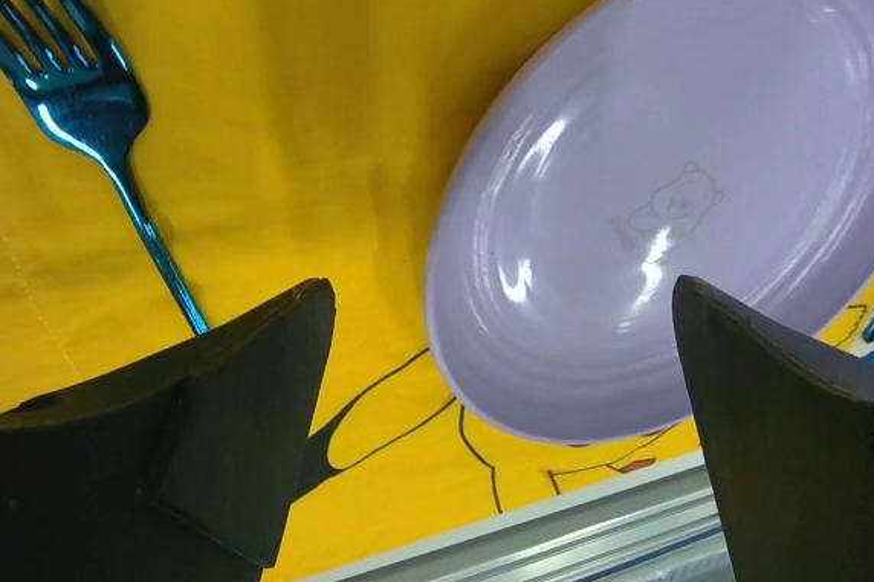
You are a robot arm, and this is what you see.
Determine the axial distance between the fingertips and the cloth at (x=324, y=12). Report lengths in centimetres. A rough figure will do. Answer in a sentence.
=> Along where the gripper points, the separation between its tips and the cloth is 5 centimetres.
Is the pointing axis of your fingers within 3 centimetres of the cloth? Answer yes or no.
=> No
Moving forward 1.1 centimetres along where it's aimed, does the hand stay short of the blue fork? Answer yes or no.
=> Yes
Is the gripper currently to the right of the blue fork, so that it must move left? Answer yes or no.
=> Yes
